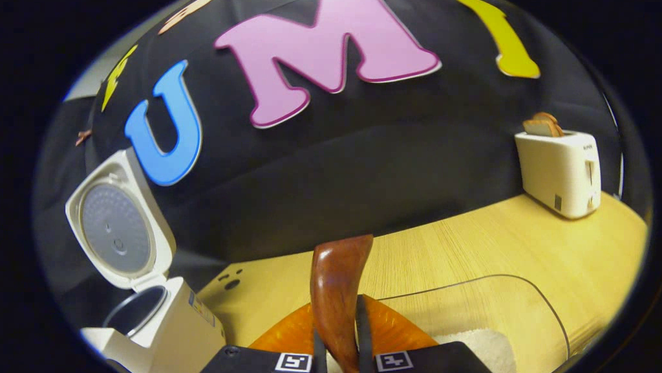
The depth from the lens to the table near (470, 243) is 31.7 cm.
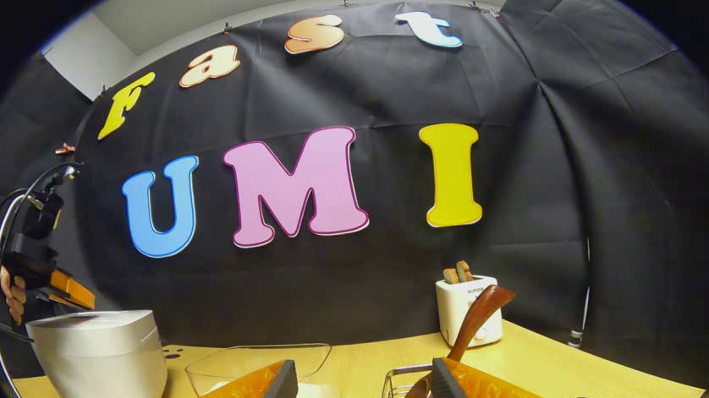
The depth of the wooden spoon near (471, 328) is 20.9 cm.
